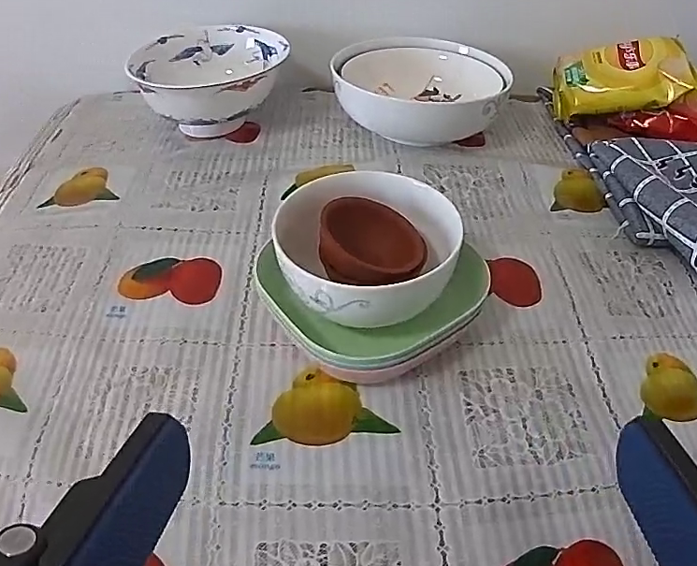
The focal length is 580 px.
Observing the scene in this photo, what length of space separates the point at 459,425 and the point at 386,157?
0.989 ft

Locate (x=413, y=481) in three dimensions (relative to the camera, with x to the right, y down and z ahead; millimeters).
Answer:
(36, 114, 315)

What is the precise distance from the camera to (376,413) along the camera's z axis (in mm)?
351

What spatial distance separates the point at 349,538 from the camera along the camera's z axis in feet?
0.943

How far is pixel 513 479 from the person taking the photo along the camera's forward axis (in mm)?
311

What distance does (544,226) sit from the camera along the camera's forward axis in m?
0.487

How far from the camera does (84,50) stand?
2.147ft

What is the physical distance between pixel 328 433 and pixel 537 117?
48.9 centimetres

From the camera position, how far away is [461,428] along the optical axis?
1.121 feet

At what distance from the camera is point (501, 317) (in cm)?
40.9

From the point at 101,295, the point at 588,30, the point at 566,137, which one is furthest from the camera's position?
the point at 588,30

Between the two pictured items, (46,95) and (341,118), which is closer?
(341,118)

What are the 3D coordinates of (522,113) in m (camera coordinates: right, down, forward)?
(0.208, -0.205, 0.653)

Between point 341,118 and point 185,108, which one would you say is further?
point 341,118

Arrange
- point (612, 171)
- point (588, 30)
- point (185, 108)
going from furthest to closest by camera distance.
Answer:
point (588, 30) > point (185, 108) > point (612, 171)

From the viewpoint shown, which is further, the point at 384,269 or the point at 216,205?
the point at 216,205

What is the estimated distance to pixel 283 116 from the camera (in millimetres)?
632

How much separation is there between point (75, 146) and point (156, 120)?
10.1 centimetres

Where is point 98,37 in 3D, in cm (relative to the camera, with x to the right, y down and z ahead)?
(-32.8, -30.9, 64.5)

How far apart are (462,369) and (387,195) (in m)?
0.133

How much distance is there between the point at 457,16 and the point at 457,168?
0.824ft

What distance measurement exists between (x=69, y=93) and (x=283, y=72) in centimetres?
29.8

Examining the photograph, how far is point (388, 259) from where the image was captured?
374mm
